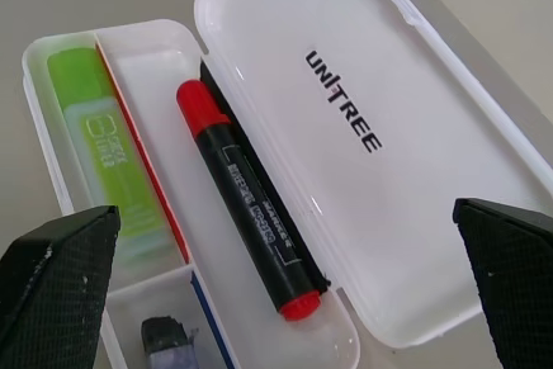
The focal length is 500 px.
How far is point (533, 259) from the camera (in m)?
0.08
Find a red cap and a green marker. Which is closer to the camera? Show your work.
Red cap: pixel (201, 112), depth ≈ 24.9 cm
Green marker: pixel (113, 169), depth ≈ 22.6 cm
Compare the depths: 22.6 < 24.9
Closer: green marker
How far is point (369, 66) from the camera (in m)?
0.22
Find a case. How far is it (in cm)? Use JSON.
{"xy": [370, 127], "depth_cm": 22.1}
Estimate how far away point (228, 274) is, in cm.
22.3
